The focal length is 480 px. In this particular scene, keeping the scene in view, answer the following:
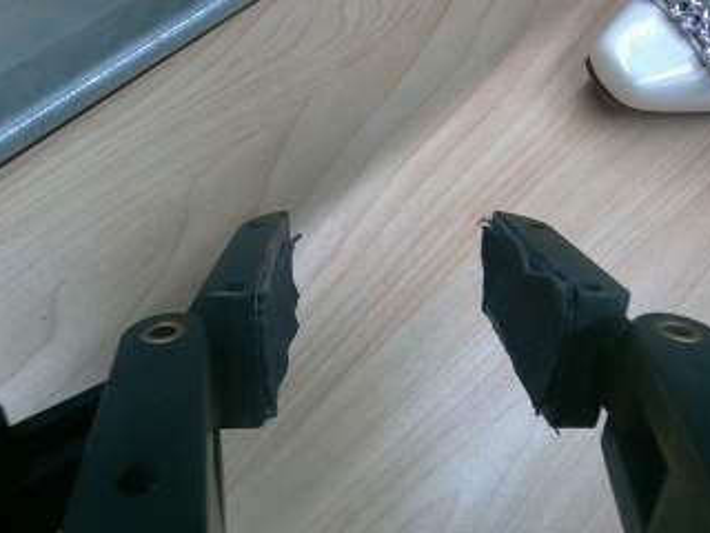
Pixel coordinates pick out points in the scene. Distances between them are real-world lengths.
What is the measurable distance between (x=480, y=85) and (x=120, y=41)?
0.137m

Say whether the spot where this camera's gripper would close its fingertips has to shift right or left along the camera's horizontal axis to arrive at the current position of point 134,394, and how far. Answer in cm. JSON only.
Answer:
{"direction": "left", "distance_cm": 3.4}

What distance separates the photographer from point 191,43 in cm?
18.5

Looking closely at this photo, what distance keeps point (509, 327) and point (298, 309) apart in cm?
7.6

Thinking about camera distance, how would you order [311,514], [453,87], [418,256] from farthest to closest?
[453,87], [418,256], [311,514]

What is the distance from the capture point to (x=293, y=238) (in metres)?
0.162

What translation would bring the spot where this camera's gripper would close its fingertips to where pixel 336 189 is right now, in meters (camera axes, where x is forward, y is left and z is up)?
(0.065, 0.012, 0.023)

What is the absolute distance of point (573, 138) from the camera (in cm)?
18.8

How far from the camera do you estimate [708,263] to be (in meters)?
0.177

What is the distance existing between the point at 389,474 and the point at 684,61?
0.169 m

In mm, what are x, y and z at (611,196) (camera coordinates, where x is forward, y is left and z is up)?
(182, -97, 27)

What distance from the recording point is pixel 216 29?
188 millimetres

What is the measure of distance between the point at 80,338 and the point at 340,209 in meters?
0.093

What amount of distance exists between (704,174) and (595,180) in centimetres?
4.7

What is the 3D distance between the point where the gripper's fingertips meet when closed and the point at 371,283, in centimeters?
5.7

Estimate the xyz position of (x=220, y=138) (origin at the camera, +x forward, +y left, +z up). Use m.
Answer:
(0.174, 0.048, 0.046)

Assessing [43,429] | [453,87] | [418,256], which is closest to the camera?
[43,429]

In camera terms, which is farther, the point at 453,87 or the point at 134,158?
the point at 453,87

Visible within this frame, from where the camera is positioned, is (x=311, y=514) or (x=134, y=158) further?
(x=134, y=158)

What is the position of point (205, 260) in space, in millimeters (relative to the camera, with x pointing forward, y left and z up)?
(160, 50, 2)

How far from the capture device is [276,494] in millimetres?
142

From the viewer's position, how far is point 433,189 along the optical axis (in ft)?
0.577

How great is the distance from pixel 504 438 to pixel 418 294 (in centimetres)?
5.3

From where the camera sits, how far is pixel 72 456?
6.6cm

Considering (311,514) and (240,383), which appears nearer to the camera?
(240,383)

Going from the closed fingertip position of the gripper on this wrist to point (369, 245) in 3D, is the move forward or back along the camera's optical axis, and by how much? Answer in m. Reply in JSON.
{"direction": "forward", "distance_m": 0.059}

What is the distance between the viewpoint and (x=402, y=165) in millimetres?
178
